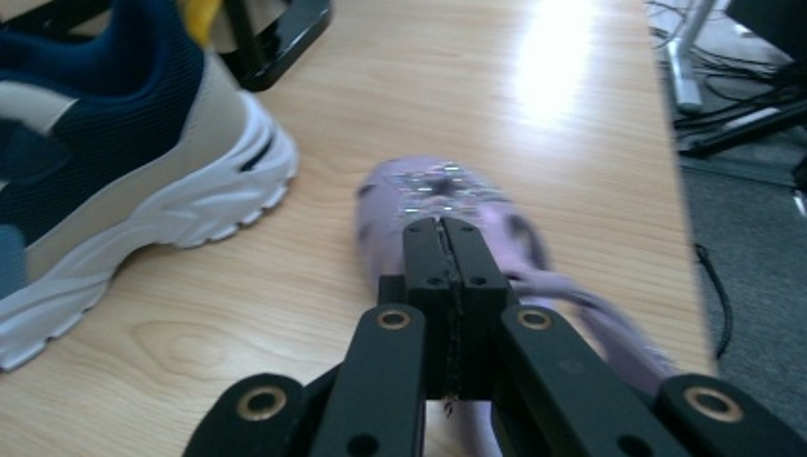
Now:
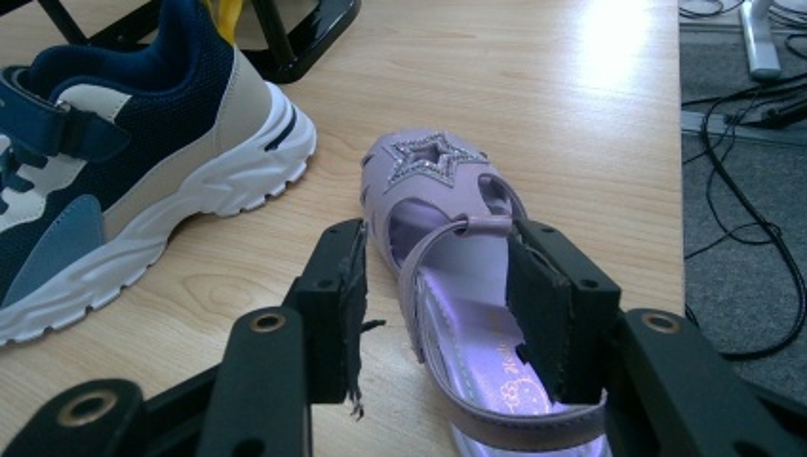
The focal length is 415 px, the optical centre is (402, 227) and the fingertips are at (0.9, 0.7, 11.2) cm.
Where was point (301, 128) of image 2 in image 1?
[281, 147]
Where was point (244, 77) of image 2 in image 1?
[218, 86]
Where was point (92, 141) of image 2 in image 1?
[16, 157]
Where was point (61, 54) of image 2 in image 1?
out of view
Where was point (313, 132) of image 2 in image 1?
[293, 152]
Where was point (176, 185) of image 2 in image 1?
[127, 212]
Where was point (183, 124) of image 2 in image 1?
[142, 139]
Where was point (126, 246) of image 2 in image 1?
[56, 288]
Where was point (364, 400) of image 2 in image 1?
out of view
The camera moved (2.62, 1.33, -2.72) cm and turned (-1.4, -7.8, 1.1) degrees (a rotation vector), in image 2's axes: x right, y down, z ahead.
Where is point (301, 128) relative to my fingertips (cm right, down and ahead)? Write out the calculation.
Match in image 1: (281, 147)
Lens distortion: small
Corrected for the turn = (281, 147) rotated by (1.4, 7.8, -1.1) degrees = (338, 141)
Shift in x = 338 - 301 = 37 px
Pixels from centre = 338 - 402 = -64 px
Depth = (focal length × move right - pixels from centre × move ahead) / shift = (415 × 2.62 - (-64) × (-2.72)) / 37 = (1087.3 - 174.08) / 37 = 913.22 / 37 = 24.7 cm
Right of the camera = (x - centre x) × depth / focal length = (301 - 402) × 24.7 / 415 = -6.0 cm
Down from the camera = (y - centre y) × depth / focal length = (128 - 227) × 24.7 / 415 = -5.9 cm
From the fingertips = (right, down, depth) - fingertips = (-6.0, -5.9, 24.7) - (0.9, 0.7, 11.2) = (-6.9, -6.6, 13.5) cm
If I closed now, would that point be between the fingertips? no
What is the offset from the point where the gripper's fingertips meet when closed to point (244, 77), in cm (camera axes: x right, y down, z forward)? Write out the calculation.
Match in image 1: (218, 86)
Lens distortion: small
Corrected for the turn = (218, 86) rotated by (1.4, 7.8, -1.1) degrees = (278, 85)
Shift in x = 278 - 244 = 34 px
Pixels from centre = 278 - 402 = -124 px
Depth = (focal length × move right - pixels from centre × move ahead) / shift = (415 × 2.62 - (-124) × (-2.72)) / 34 = (1087.3 - 337.28) / 34 = 750.02 / 34 = 22.1 cm
Right of the camera = (x - centre x) × depth / focal length = (244 - 402) × 22.1 / 415 = -8.4 cm
Down from the camera = (y - centre y) × depth / focal length = (77 - 227) × 22.1 / 415 = -8.0 cm
From the fingertips = (right, down, depth) - fingertips = (-8.4, -8.0, 22.1) - (0.9, 0.7, 11.2) = (-9.3, -8.7, 10.9) cm
If I closed now, would that point be between the fingertips? no
